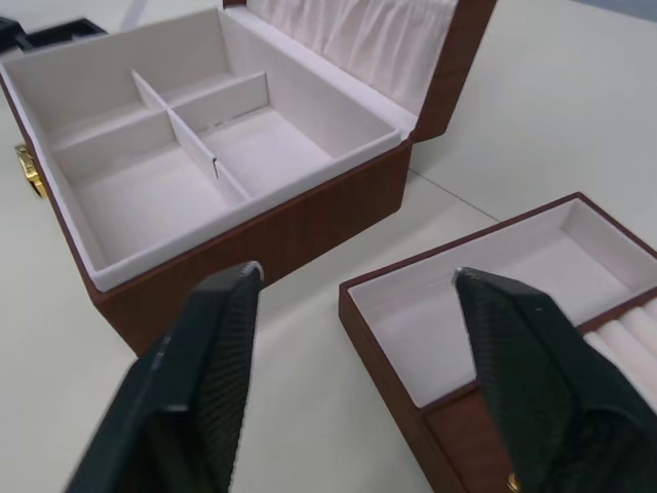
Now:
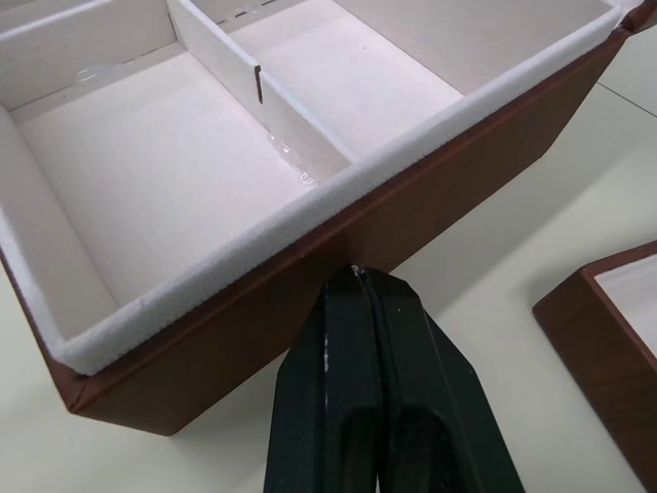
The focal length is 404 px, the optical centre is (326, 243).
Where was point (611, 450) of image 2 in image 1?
[367, 394]
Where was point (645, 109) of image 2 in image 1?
[427, 183]
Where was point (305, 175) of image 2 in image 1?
hidden
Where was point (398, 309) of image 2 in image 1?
on the gripper
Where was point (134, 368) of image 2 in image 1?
on the gripper
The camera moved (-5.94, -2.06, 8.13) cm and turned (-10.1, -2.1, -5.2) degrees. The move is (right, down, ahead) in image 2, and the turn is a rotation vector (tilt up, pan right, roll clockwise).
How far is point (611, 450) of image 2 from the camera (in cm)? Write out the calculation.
Same point in image 1: (367, 394)
Lens distortion: small
Corrected for the turn = (367, 394) rotated by (10.1, 2.1, 5.2) degrees = (370, 321)
Shift in x = 370 - 611 = -241 px
Pixels from centre = 370 - 326 = 44 px
Depth = (focal length · move right - pixels from centre · move ahead) / shift = (404 · (-5.94) - 44 · 8.13) / (-241) = (-2399.76 - 357.72) / (-241) = -2757.48 / (-241) = 11.4 cm
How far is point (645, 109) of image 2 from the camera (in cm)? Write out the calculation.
Same point in image 1: (427, 183)
Lens distortion: too large to triangulate
Depth by eye ≈ 17.8 cm
